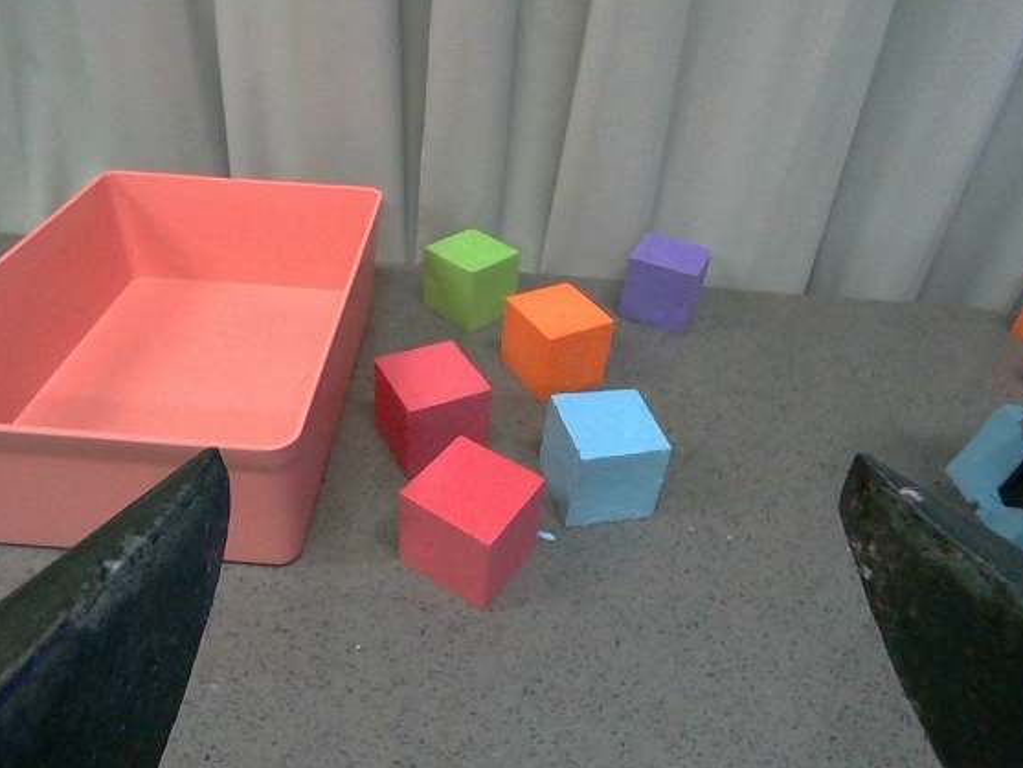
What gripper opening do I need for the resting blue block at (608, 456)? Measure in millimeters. Approximately 85 millimeters.
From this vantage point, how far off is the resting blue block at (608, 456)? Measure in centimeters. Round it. Estimated at 43 centimeters.
